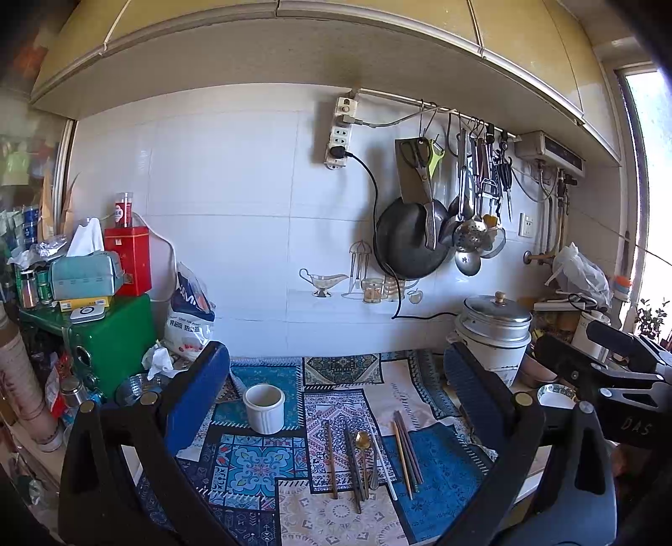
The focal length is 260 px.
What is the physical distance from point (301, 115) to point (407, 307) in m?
0.64

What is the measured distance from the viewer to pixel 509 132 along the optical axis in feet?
2.06

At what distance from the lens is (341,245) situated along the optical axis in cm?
69.6

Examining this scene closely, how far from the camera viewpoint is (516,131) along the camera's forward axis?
0.61 metres

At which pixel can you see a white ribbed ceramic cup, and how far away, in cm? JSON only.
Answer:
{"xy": [263, 408], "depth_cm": 46.4}

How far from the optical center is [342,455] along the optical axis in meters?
0.45

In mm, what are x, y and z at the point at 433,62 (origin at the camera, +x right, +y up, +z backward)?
(207, 445, -388)

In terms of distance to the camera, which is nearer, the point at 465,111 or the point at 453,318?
the point at 465,111

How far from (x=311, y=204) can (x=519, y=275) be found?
80.8cm

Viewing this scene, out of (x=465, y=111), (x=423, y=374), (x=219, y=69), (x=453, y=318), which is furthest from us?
(x=453, y=318)

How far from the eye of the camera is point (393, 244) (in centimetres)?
63.8

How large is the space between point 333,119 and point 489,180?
461mm

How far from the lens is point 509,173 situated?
62.4 centimetres

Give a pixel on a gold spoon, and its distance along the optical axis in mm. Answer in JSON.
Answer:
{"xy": [363, 458], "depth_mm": 441}

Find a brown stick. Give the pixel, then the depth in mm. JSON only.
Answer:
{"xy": [332, 459], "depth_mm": 435}

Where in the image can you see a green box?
(114, 336)

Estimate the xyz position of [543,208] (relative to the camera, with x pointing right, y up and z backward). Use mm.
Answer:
(825, 247, -765)

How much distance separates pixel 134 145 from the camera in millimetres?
534

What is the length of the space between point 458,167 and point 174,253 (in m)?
0.83

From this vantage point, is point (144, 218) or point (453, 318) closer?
point (144, 218)

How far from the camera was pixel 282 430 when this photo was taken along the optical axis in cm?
50.9

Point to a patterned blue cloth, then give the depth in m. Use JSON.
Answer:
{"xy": [261, 462], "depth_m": 0.403}
